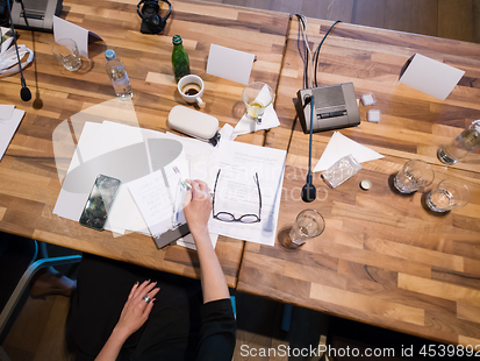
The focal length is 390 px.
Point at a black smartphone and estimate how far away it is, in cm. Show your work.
Pixel: (99, 202)
Opposite edges: (90, 227), (110, 177)
Size in pixels = √((110 - 90)² + (227 - 177)²) = 54 px
True size ≈ 13.8 cm
Depth = focal length · true size / size in pixels = 390 · 13.8 / 54 = 99.7 cm
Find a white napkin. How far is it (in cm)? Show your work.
Pixel: (343, 150)
Opposite edges: (321, 155), (382, 155)
Size in pixels = 382 - 321 = 61 px
True size ≈ 15.9 cm
Depth = focal length · true size / size in pixels = 390 · 15.9 / 61 = 101.7 cm
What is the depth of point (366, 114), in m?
1.031
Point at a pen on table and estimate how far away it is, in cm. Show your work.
Pixel: (178, 197)
Opposite edges: (174, 227), (179, 170)
Size in pixels = √((179 - 174)² + (227 - 170)²) = 57 px
True size ≈ 14.6 cm
Depth = focal length · true size / size in pixels = 390 · 14.6 / 57 = 99.9 cm
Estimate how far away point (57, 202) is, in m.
0.989
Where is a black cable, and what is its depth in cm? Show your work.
Pixel: (305, 50)
Opposite edges: (300, 14), (307, 87)
Size in pixels = √((307 - 300)² + (87 - 14)²) = 73 px
True size ≈ 21.1 cm
Depth = focal length · true size / size in pixels = 390 · 21.1 / 73 = 112.7 cm
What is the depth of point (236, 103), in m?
1.068
